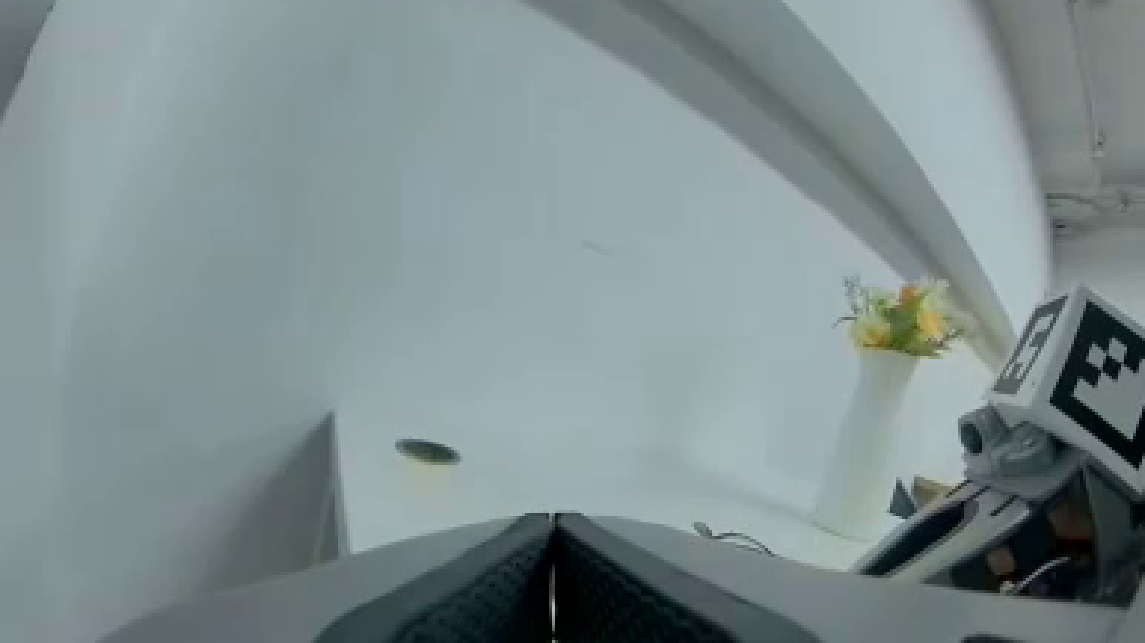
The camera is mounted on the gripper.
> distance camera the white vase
roughly 0.460 m
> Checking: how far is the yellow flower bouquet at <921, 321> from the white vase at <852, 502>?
roughly 0.236 m
